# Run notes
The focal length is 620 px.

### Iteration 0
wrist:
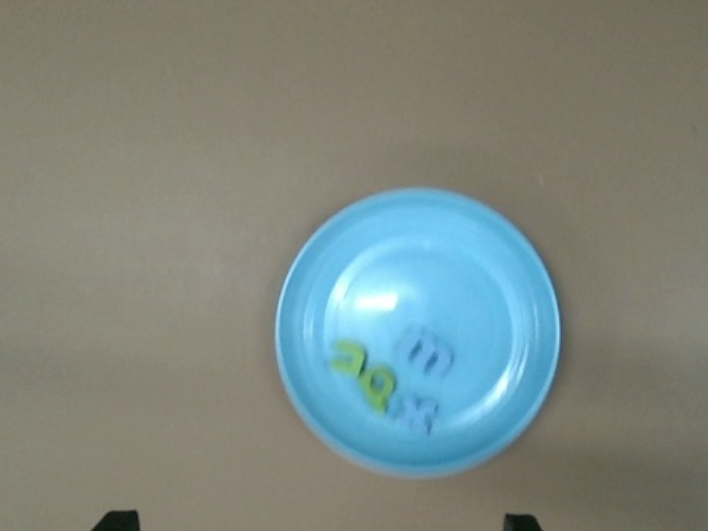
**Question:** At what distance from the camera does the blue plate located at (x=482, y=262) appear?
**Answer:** Approximately 0.438 meters


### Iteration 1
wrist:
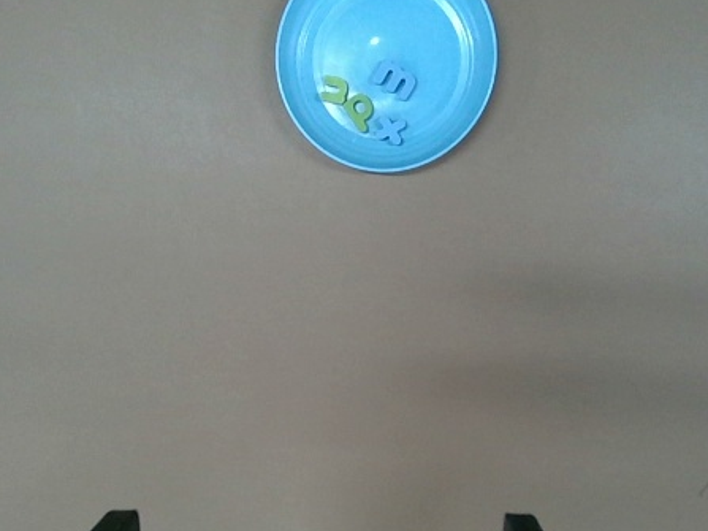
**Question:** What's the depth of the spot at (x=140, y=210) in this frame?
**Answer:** Approximately 0.616 meters

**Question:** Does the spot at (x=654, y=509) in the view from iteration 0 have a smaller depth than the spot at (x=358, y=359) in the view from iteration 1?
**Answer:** Yes

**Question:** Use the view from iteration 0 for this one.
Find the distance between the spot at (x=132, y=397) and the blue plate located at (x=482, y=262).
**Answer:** Approximately 0.290 meters

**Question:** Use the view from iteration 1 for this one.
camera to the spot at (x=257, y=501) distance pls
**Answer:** Approximately 0.647 meters

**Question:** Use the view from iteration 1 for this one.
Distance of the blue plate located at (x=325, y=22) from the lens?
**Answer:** Approximately 0.579 meters

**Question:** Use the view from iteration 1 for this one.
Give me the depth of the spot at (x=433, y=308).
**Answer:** Approximately 0.614 meters

